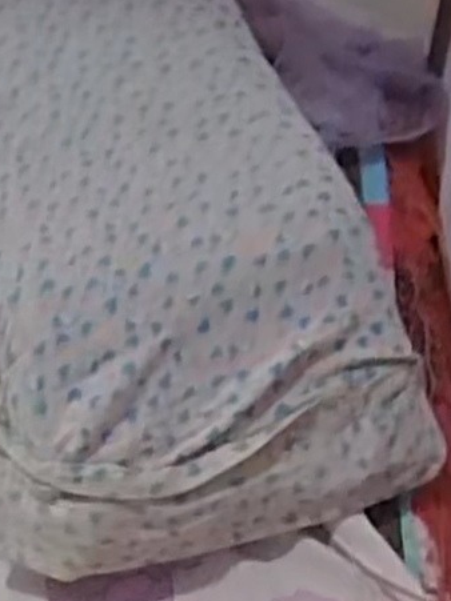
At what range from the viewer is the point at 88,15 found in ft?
3.02

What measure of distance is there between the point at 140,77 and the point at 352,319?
28.3 centimetres

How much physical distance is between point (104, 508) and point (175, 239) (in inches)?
8.12

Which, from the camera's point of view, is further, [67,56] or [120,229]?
[67,56]

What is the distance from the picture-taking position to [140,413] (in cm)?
74.8

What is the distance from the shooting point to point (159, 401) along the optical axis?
751mm

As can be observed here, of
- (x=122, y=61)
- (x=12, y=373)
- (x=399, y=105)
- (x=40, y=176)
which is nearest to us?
(x=12, y=373)

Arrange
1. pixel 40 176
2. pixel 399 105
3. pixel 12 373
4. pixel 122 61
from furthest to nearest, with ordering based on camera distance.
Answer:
pixel 399 105 > pixel 122 61 > pixel 40 176 > pixel 12 373

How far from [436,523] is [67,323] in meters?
0.34

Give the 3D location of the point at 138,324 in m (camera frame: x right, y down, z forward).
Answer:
(-0.064, 0.017, 0.755)

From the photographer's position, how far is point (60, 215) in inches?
31.23

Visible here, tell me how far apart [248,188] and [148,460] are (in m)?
0.23

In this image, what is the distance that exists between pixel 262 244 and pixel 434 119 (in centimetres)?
37.0

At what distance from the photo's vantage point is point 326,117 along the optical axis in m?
1.04

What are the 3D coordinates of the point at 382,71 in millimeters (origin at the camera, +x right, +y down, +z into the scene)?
(158, -234, 1106)

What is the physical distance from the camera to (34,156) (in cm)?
83.1

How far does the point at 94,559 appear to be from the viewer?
2.456 ft

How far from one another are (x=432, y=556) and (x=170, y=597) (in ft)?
0.69

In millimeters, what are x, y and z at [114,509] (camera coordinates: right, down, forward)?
(-80, 150, 734)

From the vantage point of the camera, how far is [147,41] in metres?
0.92

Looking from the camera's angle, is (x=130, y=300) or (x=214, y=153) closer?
(x=130, y=300)

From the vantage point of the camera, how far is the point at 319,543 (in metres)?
0.81

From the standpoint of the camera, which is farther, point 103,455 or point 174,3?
point 174,3
